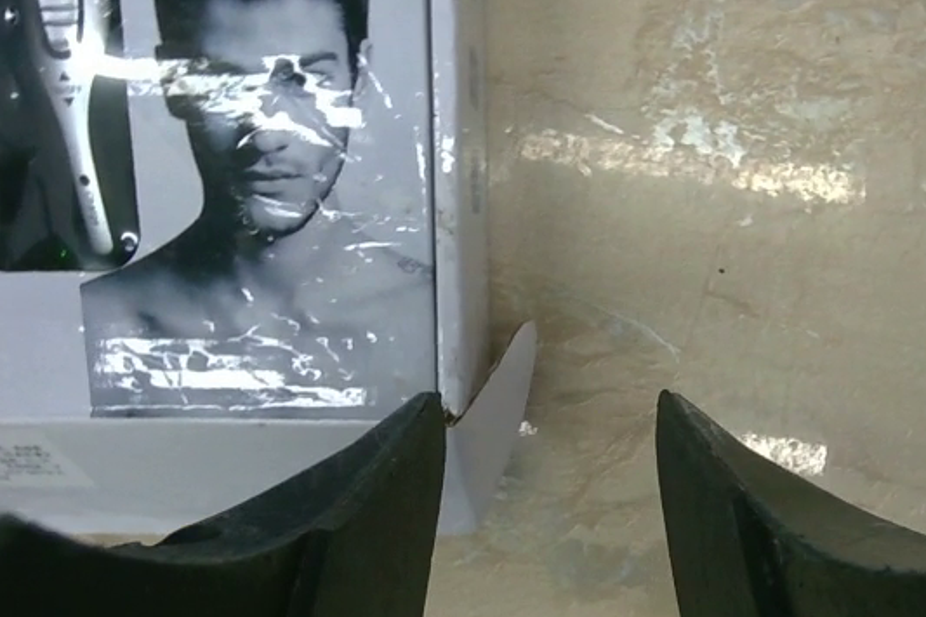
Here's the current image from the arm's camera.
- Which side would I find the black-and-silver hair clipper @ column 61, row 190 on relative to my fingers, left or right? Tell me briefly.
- Should be left.
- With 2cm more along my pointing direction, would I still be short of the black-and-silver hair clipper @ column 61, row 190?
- Yes.
